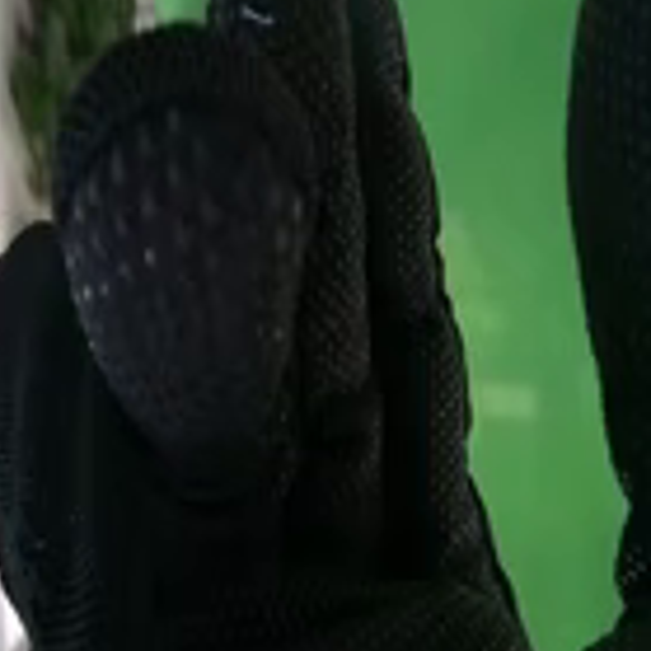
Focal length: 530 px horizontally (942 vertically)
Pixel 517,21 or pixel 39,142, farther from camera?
pixel 39,142

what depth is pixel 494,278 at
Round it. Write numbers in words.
one hundred twenty-five centimetres

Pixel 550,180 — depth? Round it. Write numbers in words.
one hundred twenty-one centimetres

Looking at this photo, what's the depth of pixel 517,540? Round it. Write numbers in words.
one hundred thirty-one centimetres

